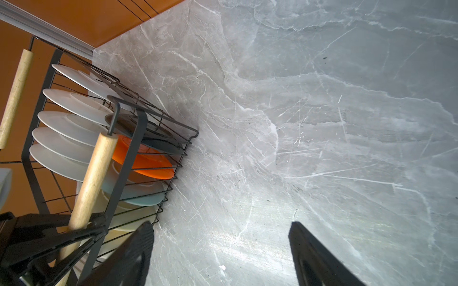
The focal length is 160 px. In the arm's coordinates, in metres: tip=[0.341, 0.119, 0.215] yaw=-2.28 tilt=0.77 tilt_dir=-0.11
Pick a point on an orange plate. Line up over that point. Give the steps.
Orange plate: at (161, 163)
Spot straight below the gripper: (279, 186)
Gap right in the picture ≈ -0.209 m
Gap up in the picture ≈ 0.038 m
Picture right, in the arm's axes = (cos(yaw), sin(yaw)) = (cos(-2.28), sin(-2.28)) = (-0.651, -0.759)
Picture up, in the arm's axes = (-sin(yaw), cos(yaw)) = (0.759, -0.651)
Move = gap right × picture right + gap up × picture up = -0.209 × (-0.651, -0.759) + 0.038 × (0.759, -0.651) = (0.165, 0.134) m
Target = tip + move = (0.341, 0.119) + (0.165, 0.134) = (0.506, 0.253) m
Length of the move = √(0.165² + 0.134²) = 0.213 m
Lined up already (within 0.02 m)? 0.213 ≥ 0.02, so no
